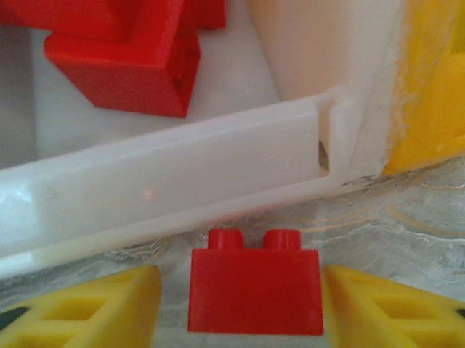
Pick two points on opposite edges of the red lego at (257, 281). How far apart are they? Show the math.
True span ≈ 3.1 cm
Edges: (190, 280), (320, 282)
Span in the image = √((320 − 190)² + (282 − 280)²) = 130 px
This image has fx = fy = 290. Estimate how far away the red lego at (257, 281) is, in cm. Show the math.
Depth = focal length × true span / span in the image = 290 × 3.1 / 130 = 6.9 cm
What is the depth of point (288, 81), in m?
0.099
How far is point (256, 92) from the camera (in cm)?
11.5
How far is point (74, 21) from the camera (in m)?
0.080
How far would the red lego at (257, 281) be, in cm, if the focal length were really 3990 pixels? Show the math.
Depth = focal length × true span / span in the image = 3990 × 3.1 / 130 = 95.1 cm
